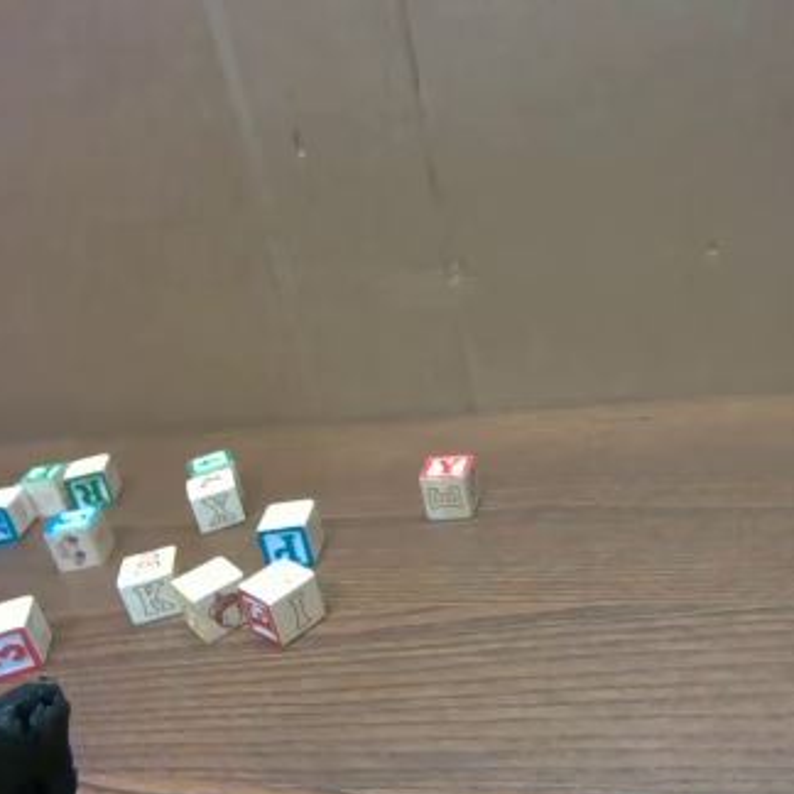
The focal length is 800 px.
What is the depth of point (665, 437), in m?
0.570
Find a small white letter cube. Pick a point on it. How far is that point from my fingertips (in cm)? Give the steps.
Where the fingertips would meet: pixel (488, 729), depth ≈ 9.5 cm
Small white letter cube: pixel (283, 599), depth ≈ 41.0 cm
Ahead = object depth - fingertip depth = 41.0 - 9.5 = 31.5 cm
Right of the fingertips ≈ -10.7 cm
Down from the fingertips ≈ 4.9 cm
Distance = √(ahead² + right² + down²) = √(31.5² + (-10.7)² + 4.9²) = 33.6 cm
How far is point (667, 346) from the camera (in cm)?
60.9
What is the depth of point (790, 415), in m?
0.568
